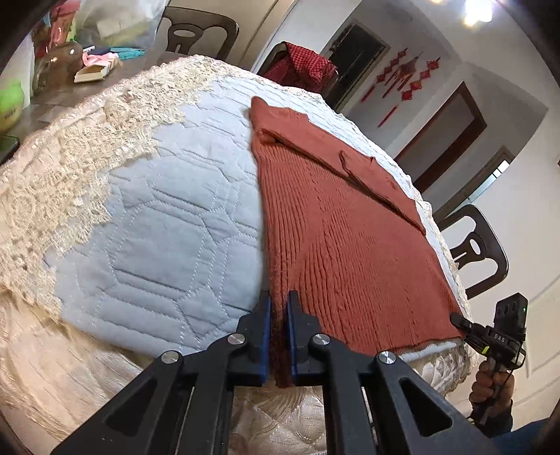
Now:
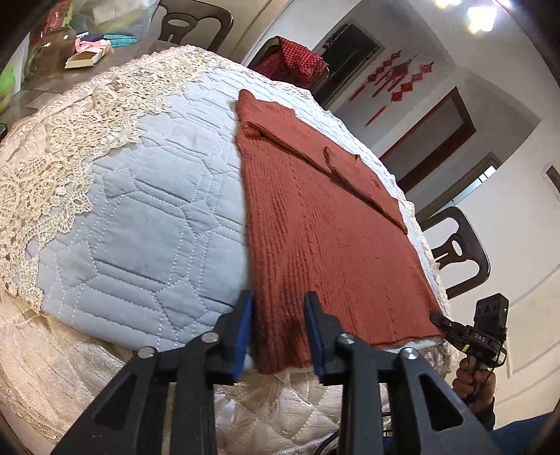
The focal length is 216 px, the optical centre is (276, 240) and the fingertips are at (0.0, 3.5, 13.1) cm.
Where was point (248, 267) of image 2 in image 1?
[267, 273]
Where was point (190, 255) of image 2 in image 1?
[210, 263]
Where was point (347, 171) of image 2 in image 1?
[363, 174]
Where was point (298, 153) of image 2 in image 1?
[313, 157]
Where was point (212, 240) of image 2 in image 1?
[232, 248]
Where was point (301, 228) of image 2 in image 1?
[319, 233]
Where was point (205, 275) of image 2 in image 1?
[225, 283]
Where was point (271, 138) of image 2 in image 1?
[286, 143]
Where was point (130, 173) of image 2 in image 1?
[147, 183]
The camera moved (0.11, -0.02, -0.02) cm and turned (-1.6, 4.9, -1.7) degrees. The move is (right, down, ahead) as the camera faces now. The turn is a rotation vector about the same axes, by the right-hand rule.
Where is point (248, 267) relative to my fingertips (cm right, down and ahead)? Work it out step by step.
Same point in image 1: (267, 273)
Lens distortion: small
Without the rotation = (267, 273) rotated by (1.6, -4.9, 1.7) degrees = (248, 267)
Shift in x = 248 - 248 = 0 px, too small to triangulate
Estimated depth ~ 13.9 cm
Right of the camera = (x - centre x) * depth / focal length = (248 - 276) * 13.9 / 216 = -1.8 cm
Down from the camera = (y - centre y) * depth / focal length = (267 - 240) * 13.9 / 216 = 1.7 cm
From the fingertips = (right, down, depth) - fingertips = (-1.8, 1.7, 13.9) - (0.0, 3.5, 13.1) = (-1.8, -1.8, 0.8) cm
Between the fingers? maybe
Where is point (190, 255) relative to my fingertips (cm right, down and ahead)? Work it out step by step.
Same point in image 1: (210, 263)
Lens distortion: small
Without the rotation = (210, 263) rotated by (1.6, -4.9, 1.7) degrees = (189, 255)
Shift in x = 189 - 190 = -1 px, too small to triangulate
Estimated depth ~ 11.8 cm
Right of the camera ~ -5.0 cm
Down from the camera ~ 0.9 cm
From the fingertips = (right, down, depth) - fingertips = (-5.0, 0.9, 11.8) - (0.0, 3.5, 13.1) = (-5.0, -2.6, -1.3) cm
Between the fingers? no
